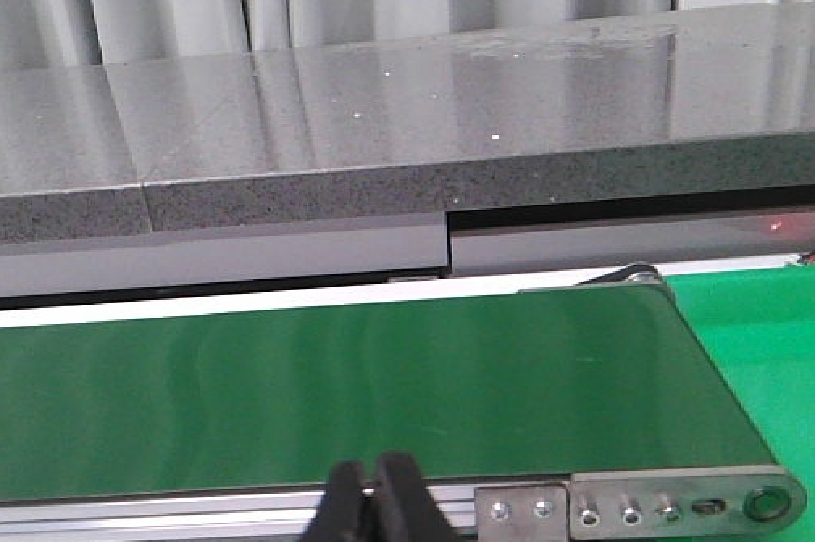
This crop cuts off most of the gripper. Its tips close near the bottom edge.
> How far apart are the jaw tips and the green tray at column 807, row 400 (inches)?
About 15.5 in
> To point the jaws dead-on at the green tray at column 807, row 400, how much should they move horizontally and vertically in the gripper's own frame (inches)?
9.2 in to the right; 5.1 in down
